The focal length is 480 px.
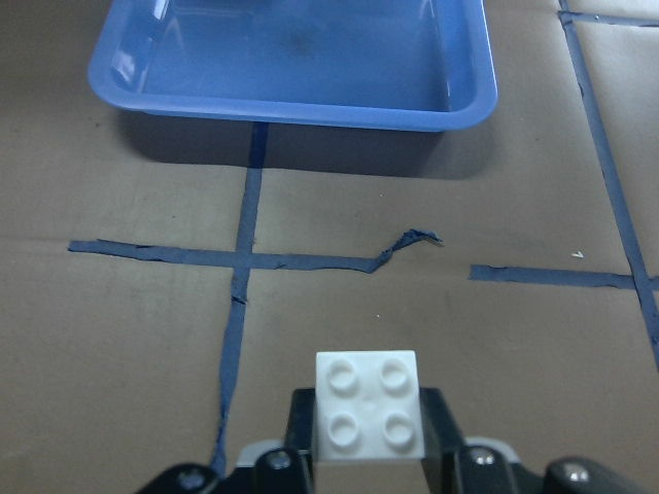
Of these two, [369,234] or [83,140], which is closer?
[369,234]

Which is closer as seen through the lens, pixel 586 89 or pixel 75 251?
pixel 75 251

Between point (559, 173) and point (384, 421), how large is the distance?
0.820ft

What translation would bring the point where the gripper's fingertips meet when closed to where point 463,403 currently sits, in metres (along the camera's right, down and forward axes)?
(0.056, 0.023, 0.088)

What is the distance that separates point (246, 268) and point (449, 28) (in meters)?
0.246

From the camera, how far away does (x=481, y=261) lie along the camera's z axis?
28.6 centimetres

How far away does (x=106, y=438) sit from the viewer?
23.2 centimetres

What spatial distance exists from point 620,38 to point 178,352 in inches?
16.27

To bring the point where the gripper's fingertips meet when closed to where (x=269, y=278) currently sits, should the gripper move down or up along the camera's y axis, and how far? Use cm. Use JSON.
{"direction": "up", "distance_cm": 4.0}

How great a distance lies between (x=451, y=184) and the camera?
312mm

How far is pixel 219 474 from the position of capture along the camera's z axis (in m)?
0.103

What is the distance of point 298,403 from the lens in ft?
0.460

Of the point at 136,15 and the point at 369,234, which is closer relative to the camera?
the point at 369,234

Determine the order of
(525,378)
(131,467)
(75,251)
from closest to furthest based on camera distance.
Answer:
(131,467), (525,378), (75,251)

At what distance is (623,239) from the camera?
29.8 centimetres

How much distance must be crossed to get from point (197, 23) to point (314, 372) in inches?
11.31

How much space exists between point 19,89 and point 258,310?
24.2 centimetres

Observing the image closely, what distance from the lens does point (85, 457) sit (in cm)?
22.7

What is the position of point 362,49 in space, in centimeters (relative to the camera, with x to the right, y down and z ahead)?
(2.1, -15.0, 36.8)

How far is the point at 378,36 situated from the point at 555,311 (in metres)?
0.245

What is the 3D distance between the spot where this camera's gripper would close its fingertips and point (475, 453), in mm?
54

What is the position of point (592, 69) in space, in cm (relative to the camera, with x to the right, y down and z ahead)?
(20.1, -13.7, 37.1)

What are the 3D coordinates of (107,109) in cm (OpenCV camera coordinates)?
(-15.7, -9.3, 32.8)

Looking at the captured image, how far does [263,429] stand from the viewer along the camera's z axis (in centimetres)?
23.7

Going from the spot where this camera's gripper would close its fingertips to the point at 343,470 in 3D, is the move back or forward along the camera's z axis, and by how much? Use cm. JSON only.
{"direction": "forward", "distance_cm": 7.0}

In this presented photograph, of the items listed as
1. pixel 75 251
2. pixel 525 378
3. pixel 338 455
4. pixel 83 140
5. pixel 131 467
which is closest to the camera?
pixel 338 455

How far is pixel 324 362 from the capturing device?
14.8 cm
